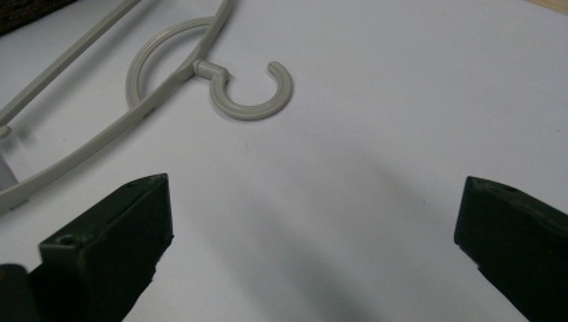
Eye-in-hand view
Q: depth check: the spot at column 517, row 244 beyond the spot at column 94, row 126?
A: No
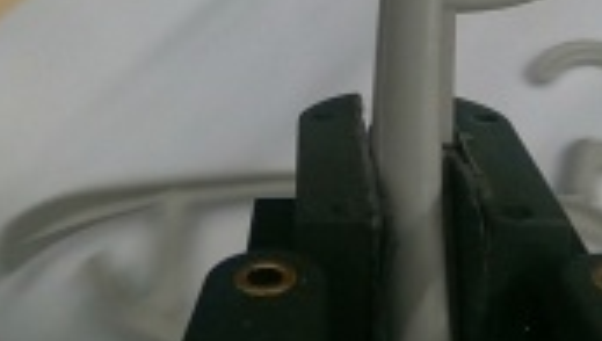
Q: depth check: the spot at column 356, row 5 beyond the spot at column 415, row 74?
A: Yes
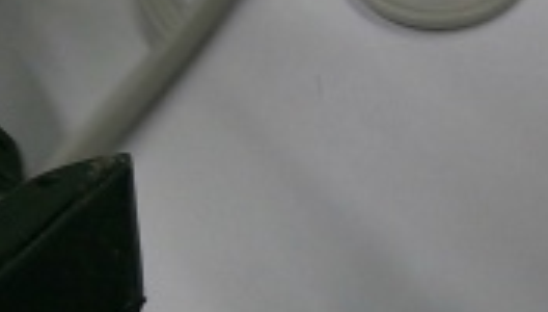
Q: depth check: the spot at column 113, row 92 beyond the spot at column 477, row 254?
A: Yes
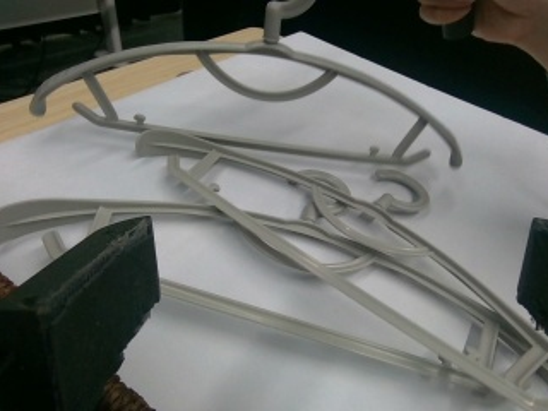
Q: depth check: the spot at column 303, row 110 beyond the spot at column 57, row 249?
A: Yes
